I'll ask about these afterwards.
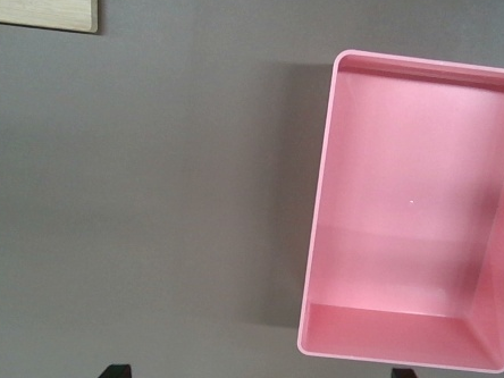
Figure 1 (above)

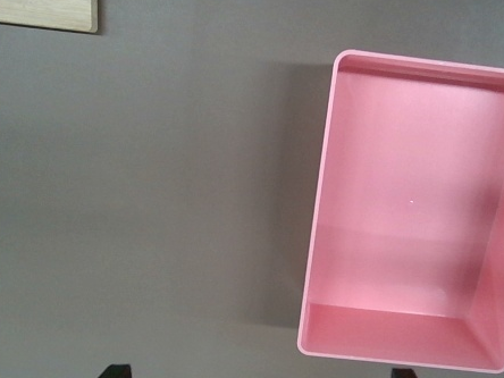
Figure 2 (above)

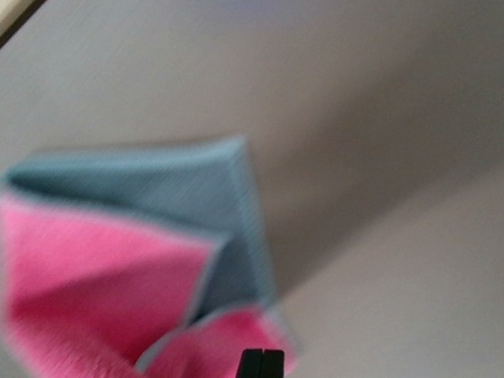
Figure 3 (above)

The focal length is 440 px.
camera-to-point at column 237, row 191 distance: 22.2 centimetres
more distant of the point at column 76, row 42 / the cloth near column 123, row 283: the cloth near column 123, row 283
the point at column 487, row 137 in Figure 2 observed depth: 49.0 centimetres
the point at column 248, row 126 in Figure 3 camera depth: 20.9 centimetres
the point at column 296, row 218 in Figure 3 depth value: 23.1 centimetres
